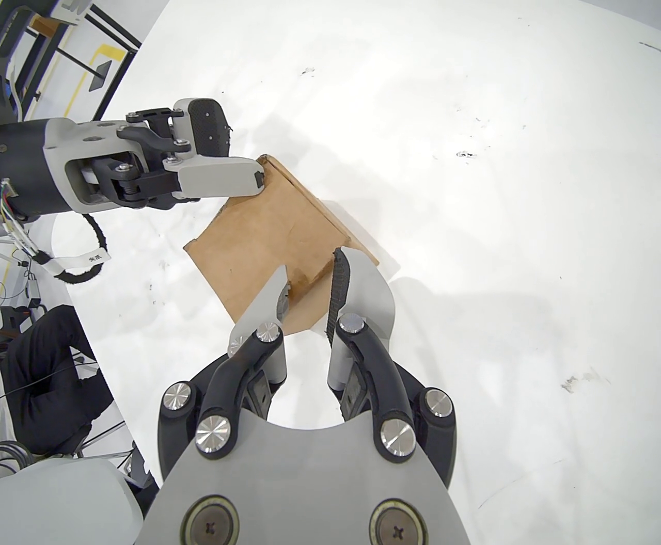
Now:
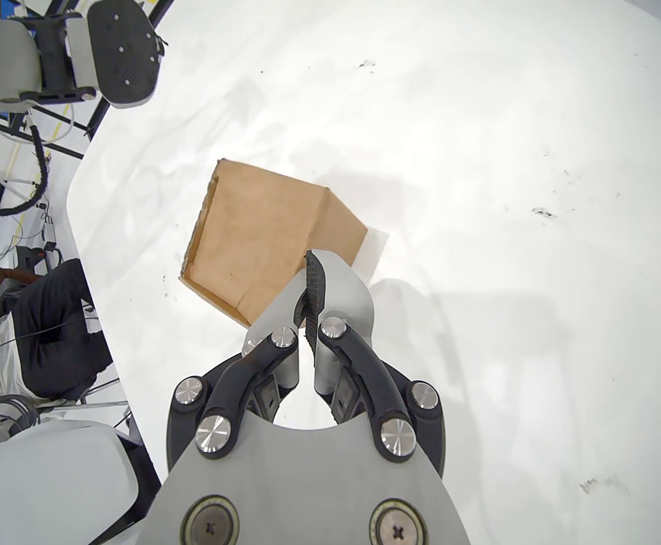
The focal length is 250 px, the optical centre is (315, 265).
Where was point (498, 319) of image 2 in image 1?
[447, 249]
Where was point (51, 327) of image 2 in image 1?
[41, 378]
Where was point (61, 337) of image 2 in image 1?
[52, 387]
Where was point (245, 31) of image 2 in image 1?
[205, 62]
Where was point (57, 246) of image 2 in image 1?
[42, 302]
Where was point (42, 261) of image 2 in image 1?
[27, 319]
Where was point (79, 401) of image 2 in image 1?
[76, 455]
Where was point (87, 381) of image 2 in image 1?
[82, 429]
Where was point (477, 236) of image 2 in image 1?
[417, 185]
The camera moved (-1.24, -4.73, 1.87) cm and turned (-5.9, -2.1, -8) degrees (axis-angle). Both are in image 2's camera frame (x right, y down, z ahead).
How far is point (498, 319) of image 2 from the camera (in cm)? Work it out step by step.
In image 1: (447, 249)
Lens distortion: too large to triangulate
Depth ≈ 14.4 cm
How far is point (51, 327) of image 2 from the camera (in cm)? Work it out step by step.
In image 1: (41, 378)
Lens distortion: too large to triangulate
Depth ≈ 82.1 cm
